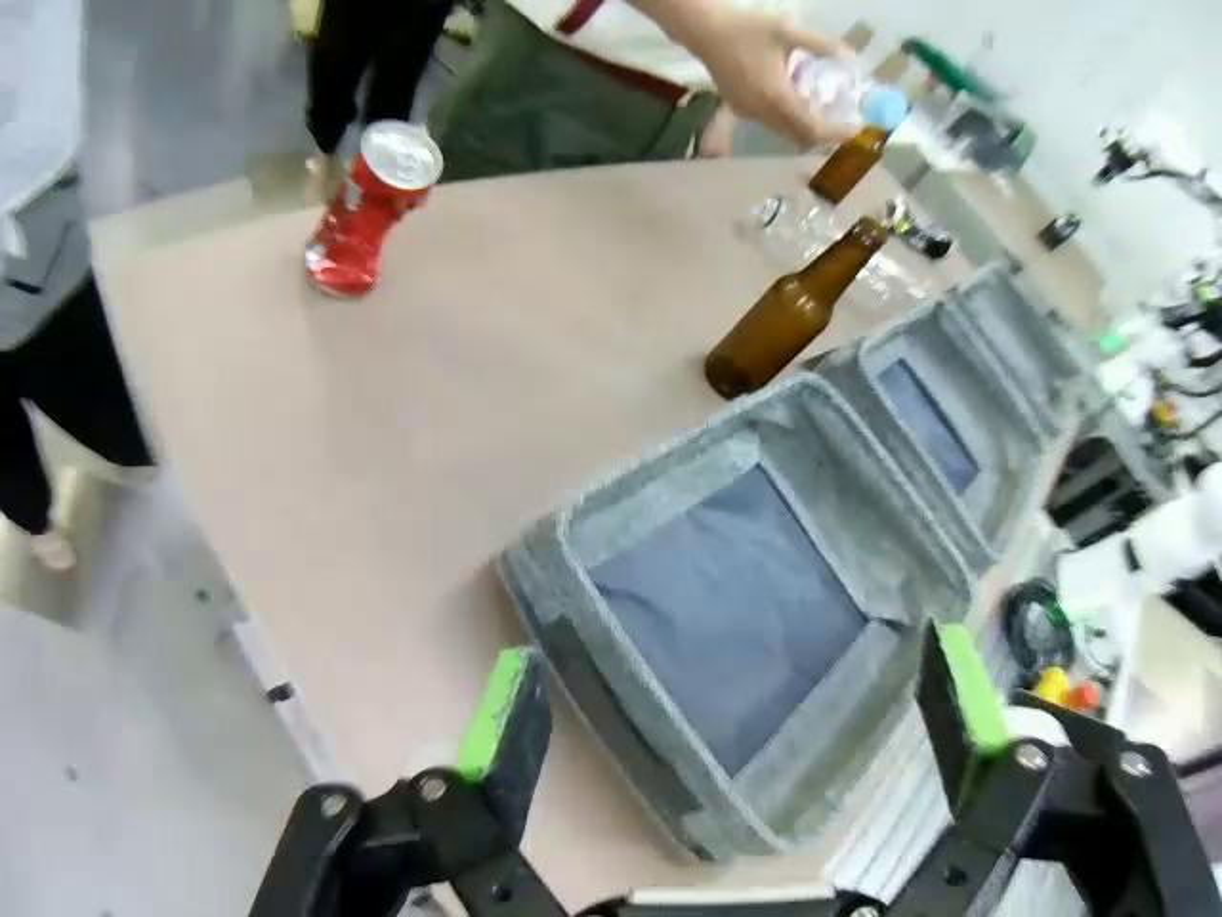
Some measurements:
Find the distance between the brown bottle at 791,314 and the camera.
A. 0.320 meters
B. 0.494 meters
B

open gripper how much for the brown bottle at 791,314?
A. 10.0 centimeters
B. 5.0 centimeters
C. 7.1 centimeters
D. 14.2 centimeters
B

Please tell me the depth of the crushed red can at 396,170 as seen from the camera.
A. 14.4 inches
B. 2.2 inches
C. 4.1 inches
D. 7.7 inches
A

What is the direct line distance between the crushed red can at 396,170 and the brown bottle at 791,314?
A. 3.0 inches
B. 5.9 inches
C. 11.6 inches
C

